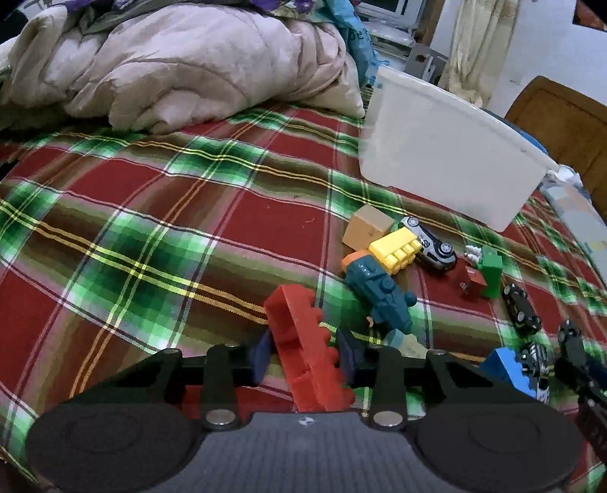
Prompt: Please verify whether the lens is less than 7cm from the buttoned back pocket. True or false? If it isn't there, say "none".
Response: none

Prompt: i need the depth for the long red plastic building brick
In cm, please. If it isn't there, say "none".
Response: 12.7cm

